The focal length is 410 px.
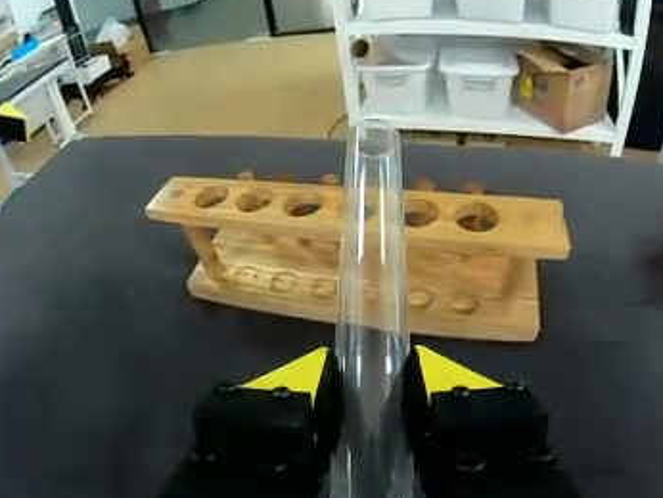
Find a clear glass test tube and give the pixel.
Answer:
[368,276]

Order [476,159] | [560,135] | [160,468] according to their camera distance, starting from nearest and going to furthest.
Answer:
[160,468], [476,159], [560,135]

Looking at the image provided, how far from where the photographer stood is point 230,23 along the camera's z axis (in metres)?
3.30

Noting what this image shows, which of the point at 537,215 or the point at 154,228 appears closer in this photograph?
the point at 537,215

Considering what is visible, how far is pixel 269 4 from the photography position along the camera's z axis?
10.032 ft

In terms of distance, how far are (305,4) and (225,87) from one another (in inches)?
45.02

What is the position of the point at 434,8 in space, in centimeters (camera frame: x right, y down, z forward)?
(36.3, -89.4, 128.2)

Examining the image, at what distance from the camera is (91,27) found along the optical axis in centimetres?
375.4

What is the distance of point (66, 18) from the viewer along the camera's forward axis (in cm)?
270.5

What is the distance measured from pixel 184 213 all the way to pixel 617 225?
1.046ft

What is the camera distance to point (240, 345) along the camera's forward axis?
0.26 metres

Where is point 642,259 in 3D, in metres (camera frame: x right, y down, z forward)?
(0.232, 0.015, 0.240)

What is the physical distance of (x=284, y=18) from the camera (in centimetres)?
313.9

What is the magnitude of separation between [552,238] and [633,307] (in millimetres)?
122

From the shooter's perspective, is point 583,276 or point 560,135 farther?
point 560,135

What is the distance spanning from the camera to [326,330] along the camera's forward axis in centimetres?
25.8

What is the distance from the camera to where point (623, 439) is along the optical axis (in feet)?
0.54

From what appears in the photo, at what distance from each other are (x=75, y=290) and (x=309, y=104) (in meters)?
2.06
